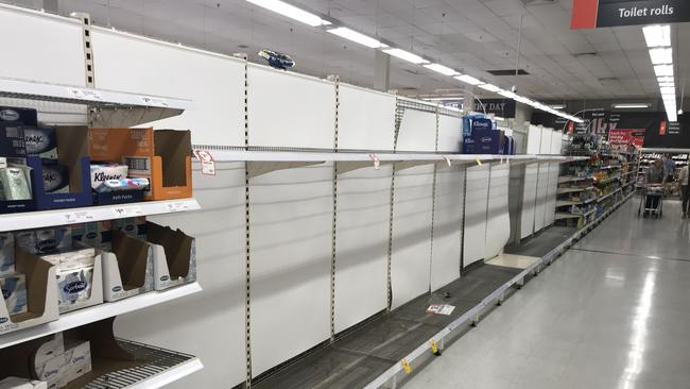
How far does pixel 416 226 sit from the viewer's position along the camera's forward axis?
14.2 ft

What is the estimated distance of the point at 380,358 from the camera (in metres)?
3.08

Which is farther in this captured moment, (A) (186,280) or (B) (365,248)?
(B) (365,248)

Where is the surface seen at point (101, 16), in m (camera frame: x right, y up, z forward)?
(-5.17, 3.78, 9.64)

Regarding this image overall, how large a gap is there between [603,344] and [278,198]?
355 cm

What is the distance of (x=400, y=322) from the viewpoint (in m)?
3.79

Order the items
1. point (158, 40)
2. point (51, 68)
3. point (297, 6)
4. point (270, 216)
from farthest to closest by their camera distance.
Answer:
1. point (297, 6)
2. point (270, 216)
3. point (158, 40)
4. point (51, 68)

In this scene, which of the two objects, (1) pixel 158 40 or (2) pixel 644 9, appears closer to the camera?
(1) pixel 158 40

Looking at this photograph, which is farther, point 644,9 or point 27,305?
point 644,9

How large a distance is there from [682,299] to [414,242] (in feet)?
13.5

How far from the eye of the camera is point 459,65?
13727 mm

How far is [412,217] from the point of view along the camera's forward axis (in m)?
4.25

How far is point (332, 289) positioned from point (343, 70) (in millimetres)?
13815

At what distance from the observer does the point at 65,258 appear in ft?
4.53

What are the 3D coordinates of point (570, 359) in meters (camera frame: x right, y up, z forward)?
(1.97, -1.44, 3.96)

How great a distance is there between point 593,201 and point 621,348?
7670 mm

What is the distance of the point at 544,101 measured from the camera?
2234cm

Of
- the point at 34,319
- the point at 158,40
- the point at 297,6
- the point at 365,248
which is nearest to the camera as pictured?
the point at 34,319

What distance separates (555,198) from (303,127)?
861 cm

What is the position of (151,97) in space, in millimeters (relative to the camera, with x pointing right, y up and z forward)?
(-616, 309, 1444)

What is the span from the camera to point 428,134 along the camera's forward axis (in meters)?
4.39

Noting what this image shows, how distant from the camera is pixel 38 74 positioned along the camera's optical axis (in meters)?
1.60

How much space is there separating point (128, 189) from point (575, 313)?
5170 millimetres
